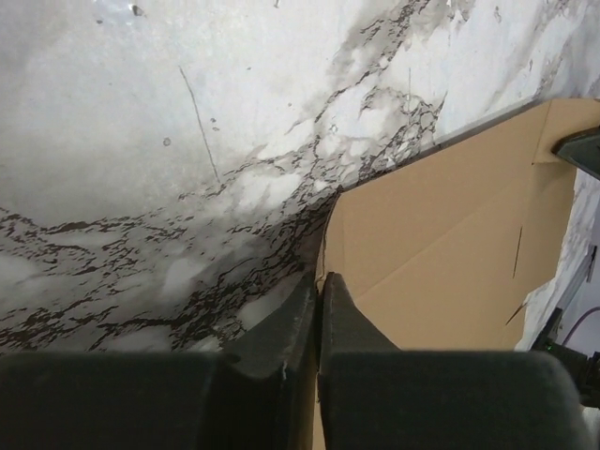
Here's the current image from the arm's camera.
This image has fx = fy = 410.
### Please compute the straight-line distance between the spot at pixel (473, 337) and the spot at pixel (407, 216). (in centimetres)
20.2

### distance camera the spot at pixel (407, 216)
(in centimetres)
21.1

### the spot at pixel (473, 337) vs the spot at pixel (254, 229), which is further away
spot at pixel (473, 337)

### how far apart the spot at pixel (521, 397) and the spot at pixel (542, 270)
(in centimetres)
50.7

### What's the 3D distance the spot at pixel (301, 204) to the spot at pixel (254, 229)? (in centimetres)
2.3

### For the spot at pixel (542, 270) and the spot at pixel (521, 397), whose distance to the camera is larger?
spot at pixel (542, 270)

